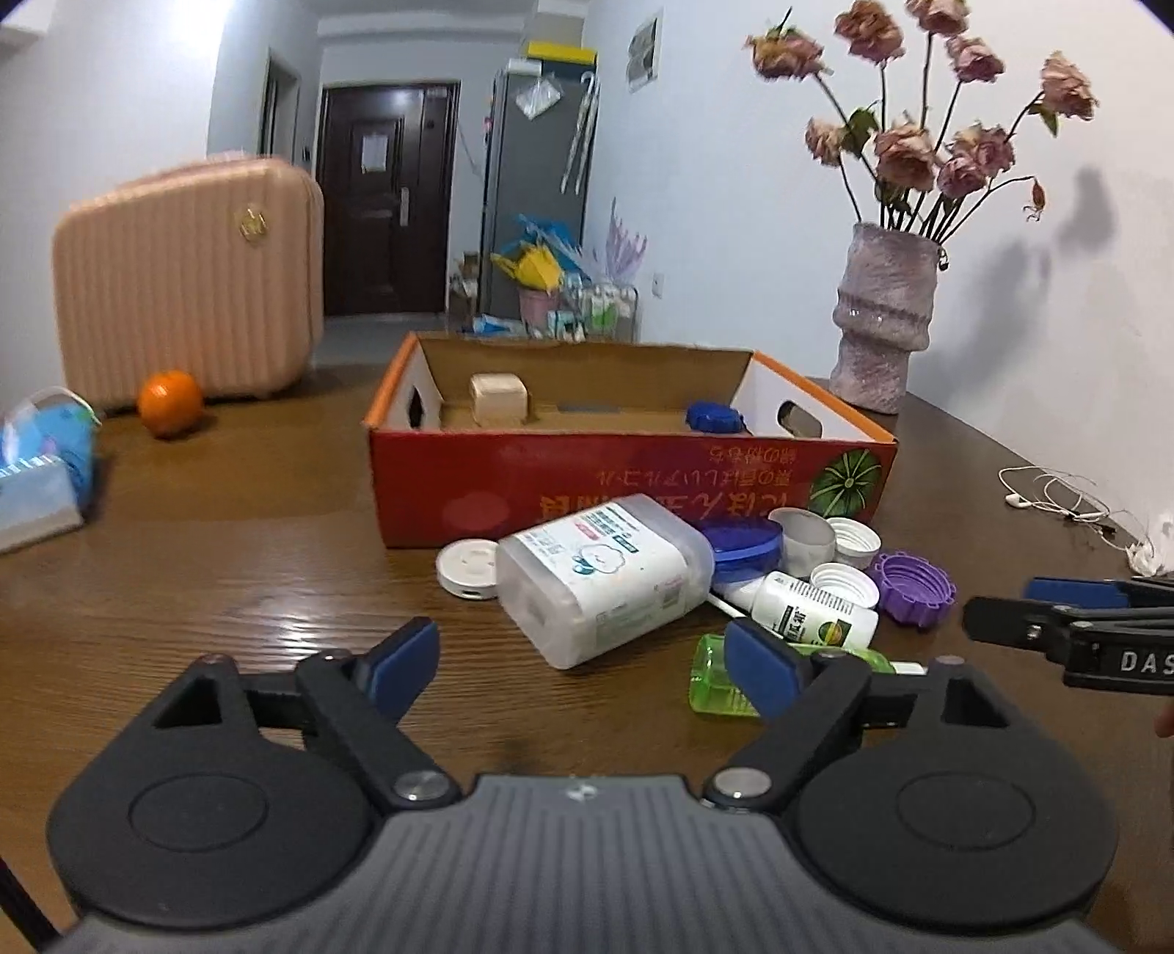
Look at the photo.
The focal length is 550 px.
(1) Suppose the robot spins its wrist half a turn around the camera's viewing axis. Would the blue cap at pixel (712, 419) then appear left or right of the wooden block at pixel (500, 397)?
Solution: Left
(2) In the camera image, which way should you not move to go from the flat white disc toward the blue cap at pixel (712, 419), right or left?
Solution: Left
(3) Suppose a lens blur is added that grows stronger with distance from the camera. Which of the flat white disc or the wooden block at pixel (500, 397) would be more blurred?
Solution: The wooden block
